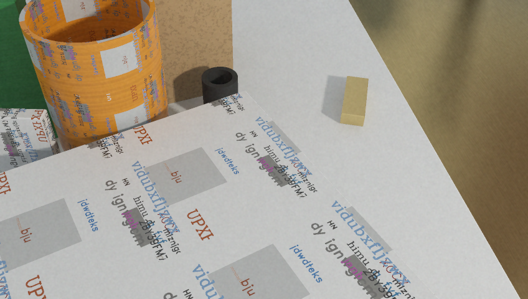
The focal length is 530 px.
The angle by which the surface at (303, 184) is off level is 0 degrees.
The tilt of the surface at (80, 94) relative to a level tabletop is 90 degrees.
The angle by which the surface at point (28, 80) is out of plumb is 0 degrees.
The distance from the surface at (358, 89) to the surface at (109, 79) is 24.7 cm.
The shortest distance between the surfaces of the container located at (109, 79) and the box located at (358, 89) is 15.2 cm.
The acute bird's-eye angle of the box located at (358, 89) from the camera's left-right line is 79 degrees.
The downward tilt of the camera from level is 43 degrees.
